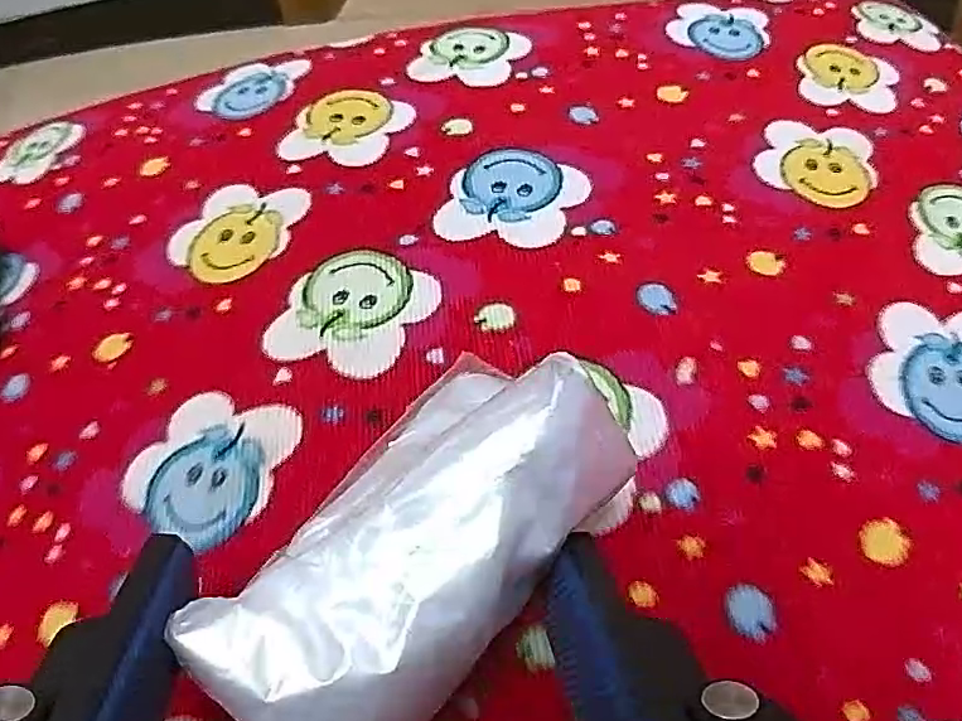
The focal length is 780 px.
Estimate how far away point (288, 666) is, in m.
0.09
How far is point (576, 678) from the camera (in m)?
0.09
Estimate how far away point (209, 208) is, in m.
0.21
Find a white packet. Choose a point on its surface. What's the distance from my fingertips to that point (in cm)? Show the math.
Where the fingertips would meet: pixel (382, 565), depth ≈ 12.9 cm
White packet: pixel (376, 611), depth ≈ 9.6 cm
Forward = object depth - fingertip depth = 9.6 - 12.9 = -3.3 cm
Right of the fingertips ≈ -0.1 cm
Down from the fingertips ≈ -0.3 cm
Straight-line distance = sqrt(forward^2 + right^2 + down^2) = sqrt((-3.3)^2 + (-0.1)^2 + (-0.3)^2) = 3.3 cm
